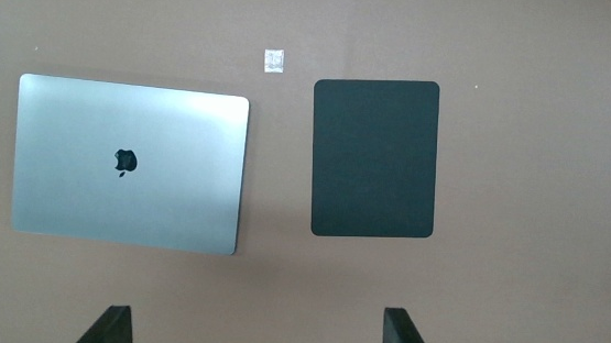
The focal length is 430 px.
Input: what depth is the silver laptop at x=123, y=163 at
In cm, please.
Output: 55.8 cm
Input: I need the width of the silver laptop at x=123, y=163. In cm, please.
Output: 20.8 cm
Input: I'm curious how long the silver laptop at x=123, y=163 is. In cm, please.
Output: 30.1 cm
